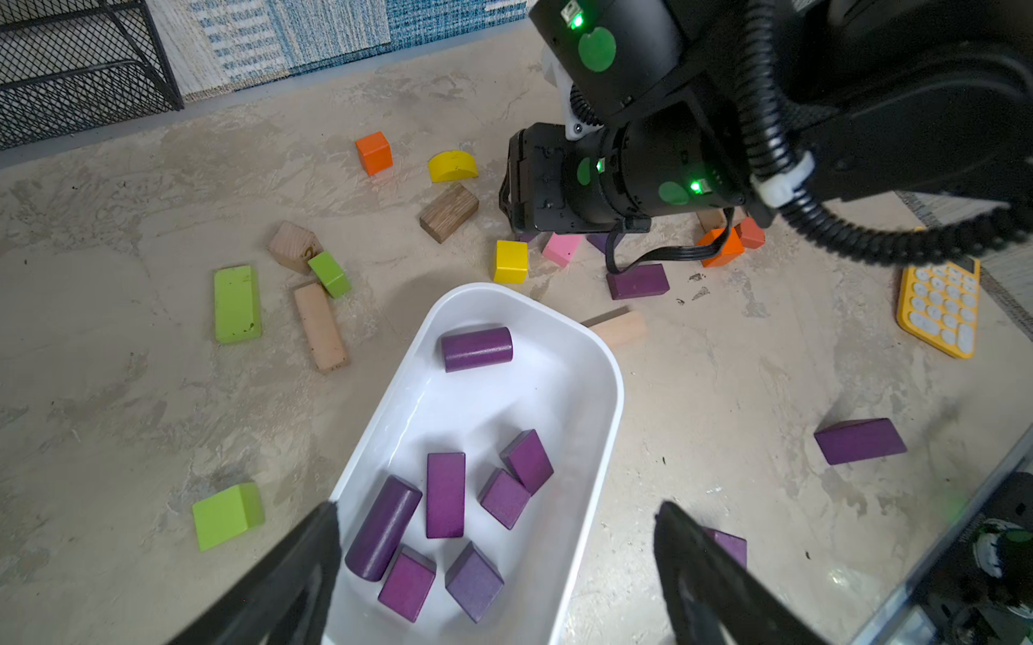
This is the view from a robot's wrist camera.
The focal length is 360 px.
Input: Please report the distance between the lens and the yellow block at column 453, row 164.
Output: 38.3 cm
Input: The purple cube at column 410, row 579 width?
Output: 2.9 cm
